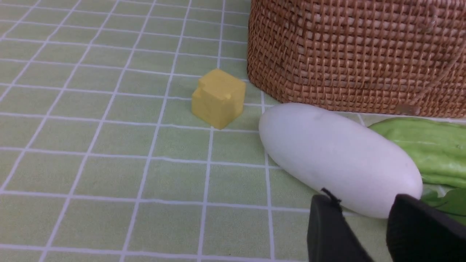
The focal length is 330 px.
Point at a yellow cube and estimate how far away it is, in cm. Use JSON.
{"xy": [217, 102], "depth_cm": 26.8}
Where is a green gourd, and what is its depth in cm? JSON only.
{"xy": [431, 140], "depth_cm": 23.7}
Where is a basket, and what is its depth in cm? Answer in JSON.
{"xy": [350, 55], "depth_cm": 27.6}
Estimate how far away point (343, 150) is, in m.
0.213
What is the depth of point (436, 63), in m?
0.278
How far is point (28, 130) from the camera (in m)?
0.269
